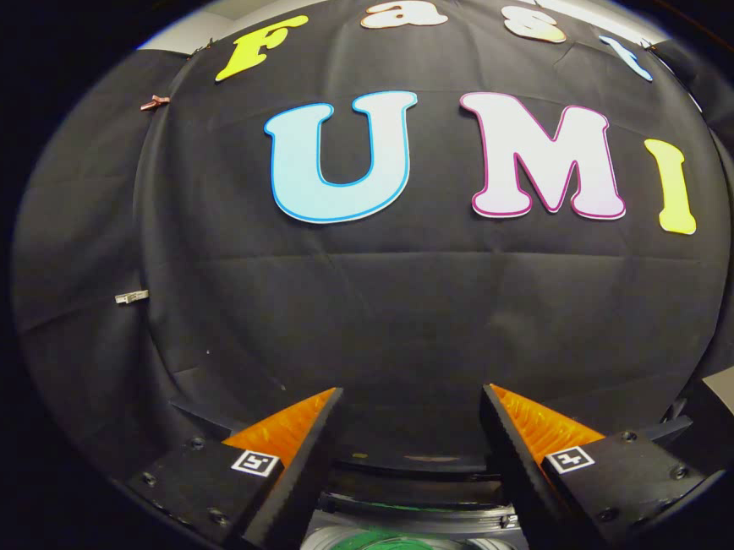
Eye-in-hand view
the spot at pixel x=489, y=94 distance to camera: 411 mm.
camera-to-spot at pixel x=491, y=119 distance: 423 mm.
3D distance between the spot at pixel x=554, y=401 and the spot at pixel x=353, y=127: 825 mm.
